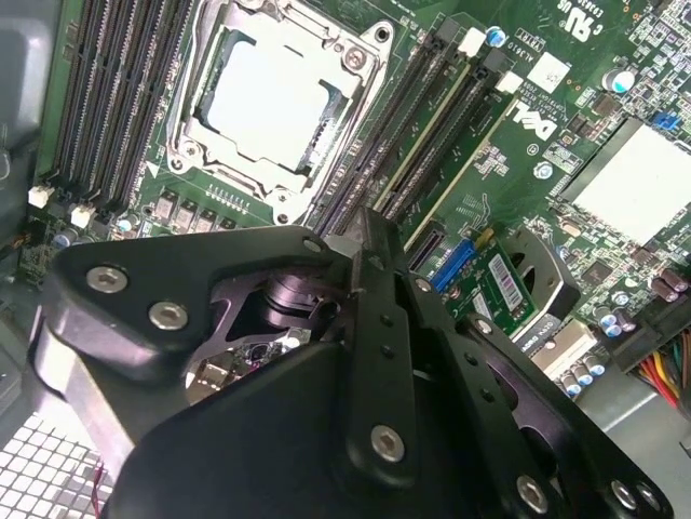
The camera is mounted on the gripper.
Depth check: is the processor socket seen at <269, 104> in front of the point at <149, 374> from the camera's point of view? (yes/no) no
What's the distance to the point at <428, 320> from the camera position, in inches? approximately 4.5 in
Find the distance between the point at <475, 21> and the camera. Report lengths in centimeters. approximately 16.6 cm
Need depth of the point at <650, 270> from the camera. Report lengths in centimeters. approximately 21.7 cm
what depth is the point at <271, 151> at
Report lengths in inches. approximately 7.5 in
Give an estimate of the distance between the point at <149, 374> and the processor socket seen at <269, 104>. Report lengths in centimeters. approximately 13.9 cm
